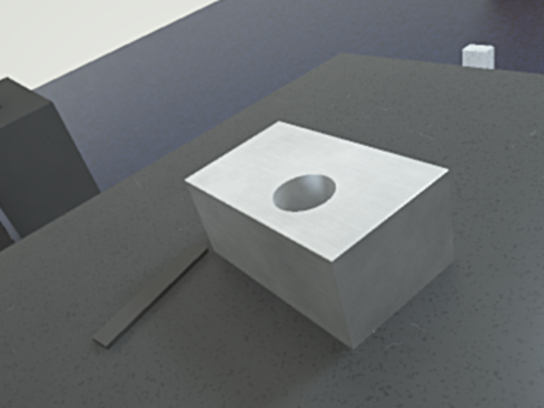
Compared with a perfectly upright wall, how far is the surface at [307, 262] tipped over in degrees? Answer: 0 degrees
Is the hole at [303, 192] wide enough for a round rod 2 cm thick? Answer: yes
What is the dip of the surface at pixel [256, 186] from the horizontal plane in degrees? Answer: 0 degrees
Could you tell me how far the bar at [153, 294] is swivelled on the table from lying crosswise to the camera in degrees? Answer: 54 degrees
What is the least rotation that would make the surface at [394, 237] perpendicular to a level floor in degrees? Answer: 0 degrees
